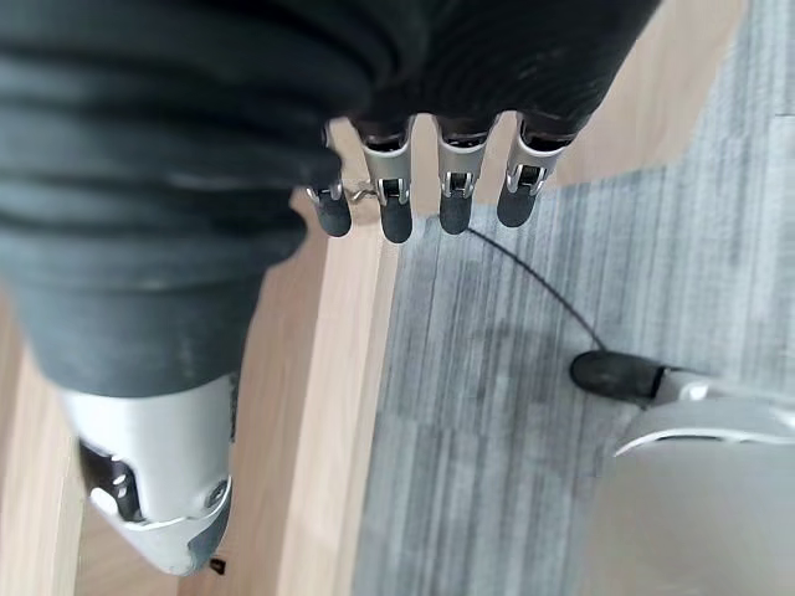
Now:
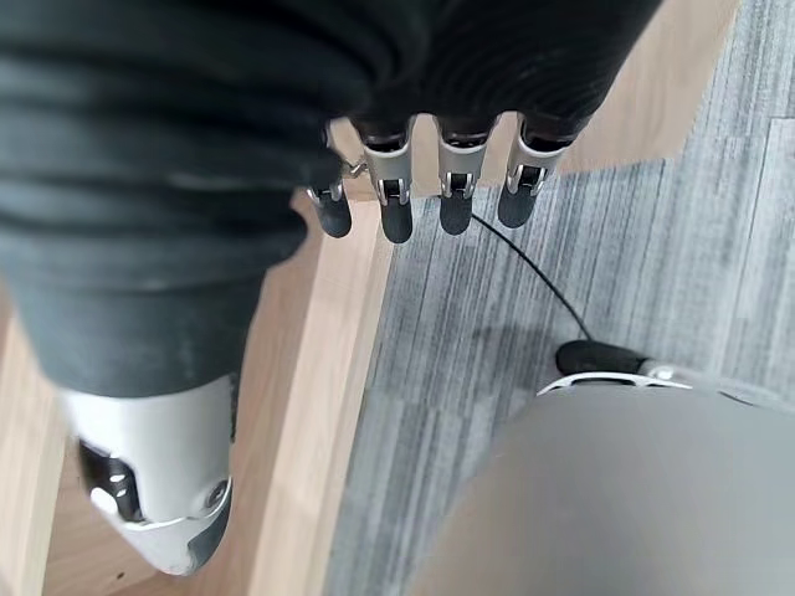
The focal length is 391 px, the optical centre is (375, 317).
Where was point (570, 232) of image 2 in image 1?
[575, 243]
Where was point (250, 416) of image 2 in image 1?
[261, 448]
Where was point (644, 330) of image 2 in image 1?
[657, 337]
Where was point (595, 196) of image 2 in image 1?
[597, 205]
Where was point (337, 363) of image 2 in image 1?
[347, 388]
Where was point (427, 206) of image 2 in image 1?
[428, 225]
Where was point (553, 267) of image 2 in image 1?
[560, 279]
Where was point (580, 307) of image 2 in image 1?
[591, 317]
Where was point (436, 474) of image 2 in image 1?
[456, 497]
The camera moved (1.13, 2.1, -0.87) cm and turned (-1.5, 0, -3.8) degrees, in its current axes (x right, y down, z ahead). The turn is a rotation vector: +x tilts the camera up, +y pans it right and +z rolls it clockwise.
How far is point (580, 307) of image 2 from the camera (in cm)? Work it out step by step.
In image 1: (591, 317)
Lens distortion: small
Without the rotation = (591, 317) rotated by (1.5, 0, 3.8) degrees = (591, 321)
Shift in y = 321 − 307 = 14 px
Pixels from centre = 321 − 317 = 4 px
Depth = (focal length × move down − pixels from centre × move ahead) / shift = (391 × 2.1 − 4 × (-0.87)) / 14 = (821.1 − (-3.48)) / 14 = 824.58 / 14 = 58.9 cm
